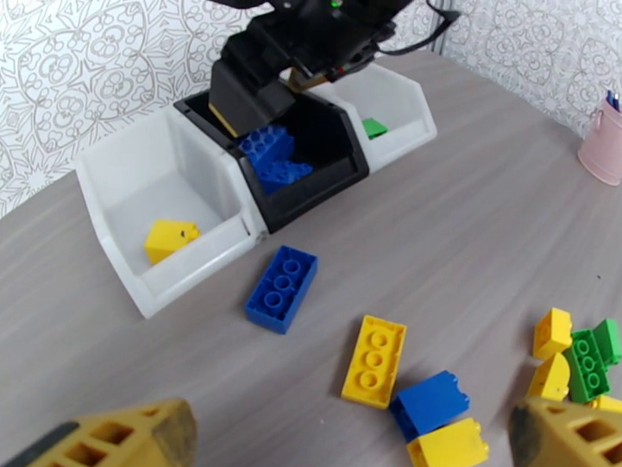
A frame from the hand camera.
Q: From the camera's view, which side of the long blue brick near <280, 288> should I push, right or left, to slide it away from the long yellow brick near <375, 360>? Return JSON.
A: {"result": "right"}
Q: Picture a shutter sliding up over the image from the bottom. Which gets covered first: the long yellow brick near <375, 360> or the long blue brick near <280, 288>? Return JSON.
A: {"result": "the long yellow brick"}
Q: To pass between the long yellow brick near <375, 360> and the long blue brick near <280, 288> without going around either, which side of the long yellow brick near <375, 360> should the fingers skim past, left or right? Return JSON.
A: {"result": "left"}
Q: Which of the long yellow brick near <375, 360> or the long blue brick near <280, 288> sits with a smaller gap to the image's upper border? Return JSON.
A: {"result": "the long blue brick"}
